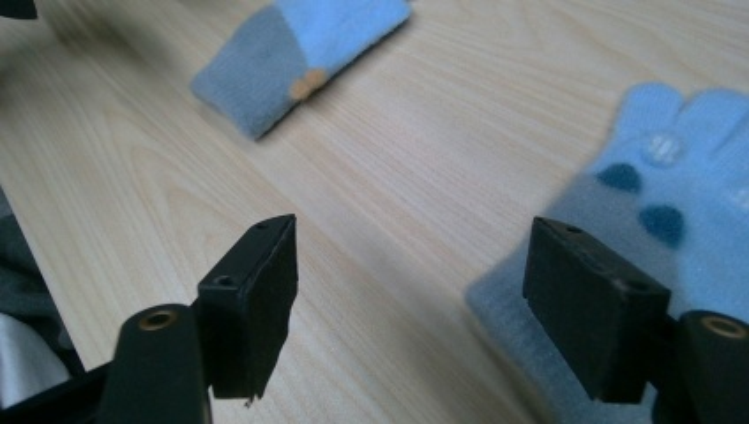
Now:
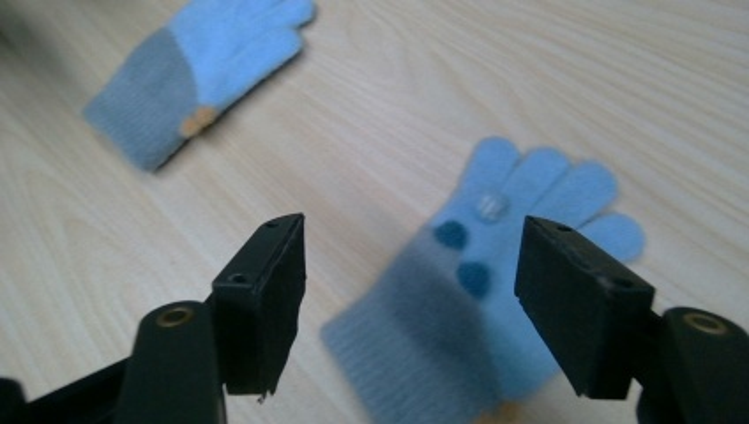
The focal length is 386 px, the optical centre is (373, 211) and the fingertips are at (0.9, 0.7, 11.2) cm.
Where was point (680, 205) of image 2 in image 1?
out of view
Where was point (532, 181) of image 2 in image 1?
[710, 121]
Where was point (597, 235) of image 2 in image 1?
out of view
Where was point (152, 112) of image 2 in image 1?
[261, 78]
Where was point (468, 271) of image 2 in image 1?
[656, 215]
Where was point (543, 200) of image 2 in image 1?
[731, 139]
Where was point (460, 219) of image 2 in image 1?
[629, 162]
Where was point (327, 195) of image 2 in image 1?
[451, 153]
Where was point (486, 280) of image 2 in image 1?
[681, 223]
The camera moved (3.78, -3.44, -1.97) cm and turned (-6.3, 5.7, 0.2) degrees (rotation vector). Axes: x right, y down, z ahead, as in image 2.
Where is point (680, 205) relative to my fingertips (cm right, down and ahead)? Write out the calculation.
In image 1: out of view, so can't triangulate
Estimated depth ≈ 15.4 cm
Right of the camera ≈ 12.4 cm
Down from the camera ≈ -0.2 cm
From the fingertips = (right, down, depth) - fingertips = (12.4, -0.2, 15.4) - (0.9, 0.7, 11.2) = (11.5, -0.9, 4.2) cm
Between the fingers? no
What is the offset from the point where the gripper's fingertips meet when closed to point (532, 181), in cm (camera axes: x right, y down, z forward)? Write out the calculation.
In image 1: (710, 121)
Lens distortion: small
Without the rotation = (710, 121) rotated by (6.3, -5.7, -0.2) degrees = (656, 83)
Disparity in x = 656 - 532 = 124 px
Pixels from centre = 656 - 373 = 283 px
Depth = (focal length · move right - pixels from centre · move ahead) / disparity = (386 · 3.78 - 283 · (-1.97)) / 124 = (1459.08 - (-557.51)) / 124 = 2016.59 / 124 = 16.3 cm
Right of the camera = (x - centre x) · depth / focal length = (532 - 373) · 16.3 / 386 = 6.7 cm
Down from the camera = (y - centre y) · depth / focal length = (181 - 211) · 16.3 / 386 = -1.3 cm
From the fingertips = (right, down, depth) - fingertips = (6.7, -1.3, 16.3) - (0.9, 0.7, 11.2) = (5.8, -2.0, 5.1) cm
Between the fingers? no
